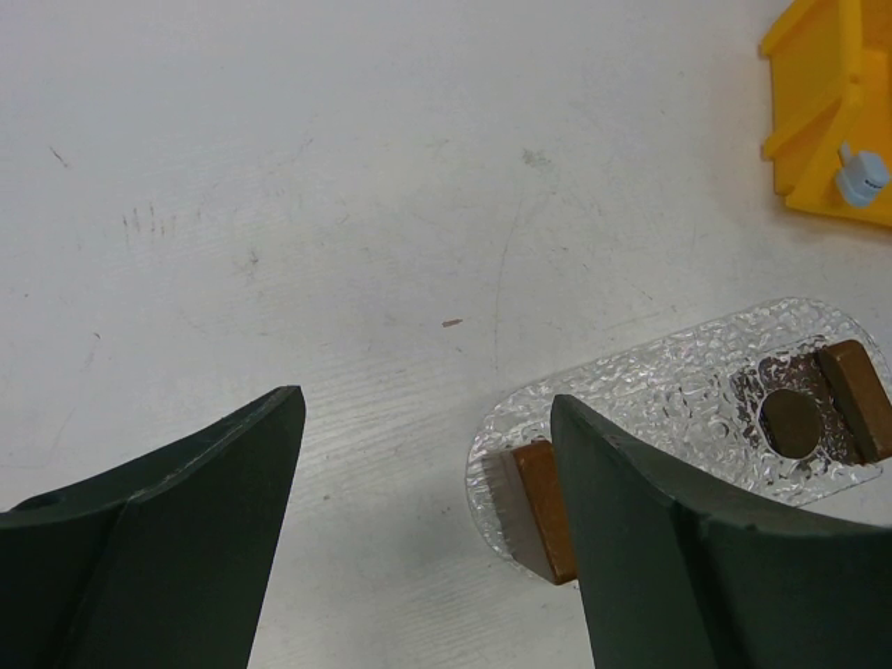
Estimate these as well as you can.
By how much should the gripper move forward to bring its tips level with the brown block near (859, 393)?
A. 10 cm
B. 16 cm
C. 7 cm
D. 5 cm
C.
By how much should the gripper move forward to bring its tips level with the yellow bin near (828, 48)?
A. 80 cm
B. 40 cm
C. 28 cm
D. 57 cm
C.
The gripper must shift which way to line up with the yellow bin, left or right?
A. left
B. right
B.
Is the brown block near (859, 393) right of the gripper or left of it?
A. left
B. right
B.
